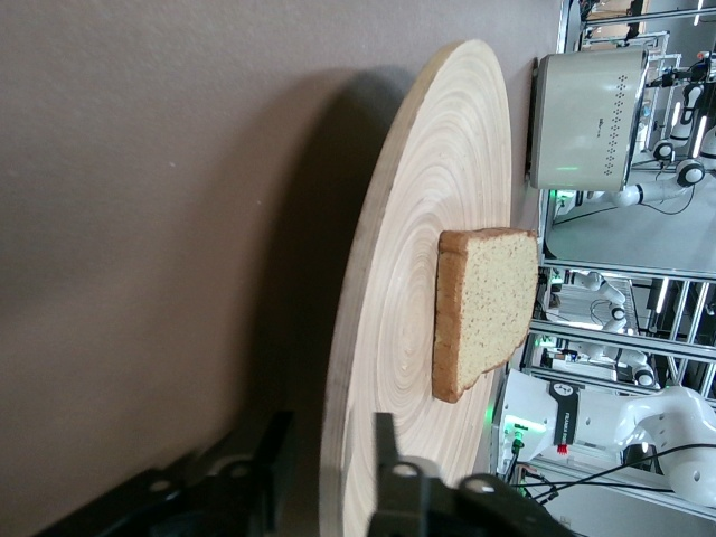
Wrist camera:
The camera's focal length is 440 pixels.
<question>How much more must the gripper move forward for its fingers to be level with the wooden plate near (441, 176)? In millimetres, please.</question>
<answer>89 mm</answer>
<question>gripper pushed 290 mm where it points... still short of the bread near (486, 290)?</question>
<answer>No</answer>
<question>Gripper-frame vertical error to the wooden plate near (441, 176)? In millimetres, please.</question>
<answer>Up 109 mm</answer>
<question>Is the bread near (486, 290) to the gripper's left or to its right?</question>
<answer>Right</answer>
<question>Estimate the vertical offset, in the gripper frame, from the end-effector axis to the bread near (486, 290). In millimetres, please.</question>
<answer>Up 39 mm</answer>
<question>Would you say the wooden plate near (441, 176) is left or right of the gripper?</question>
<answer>Right</answer>
